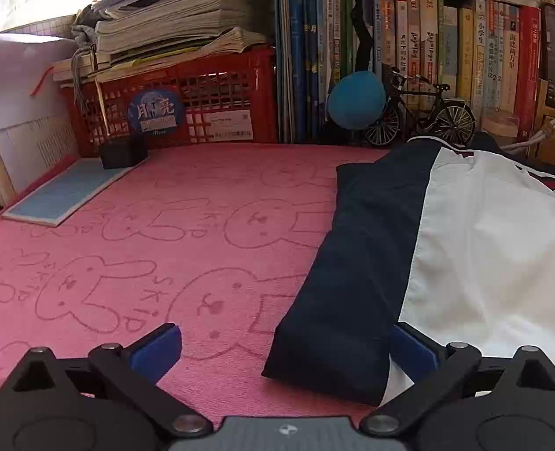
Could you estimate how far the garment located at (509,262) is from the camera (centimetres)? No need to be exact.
16
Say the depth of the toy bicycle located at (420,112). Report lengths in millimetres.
396
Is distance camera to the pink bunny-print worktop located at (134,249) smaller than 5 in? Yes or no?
No.
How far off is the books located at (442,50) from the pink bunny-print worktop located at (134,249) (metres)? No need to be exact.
0.45
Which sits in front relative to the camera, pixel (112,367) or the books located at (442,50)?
pixel (112,367)
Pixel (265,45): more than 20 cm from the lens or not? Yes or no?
Yes.
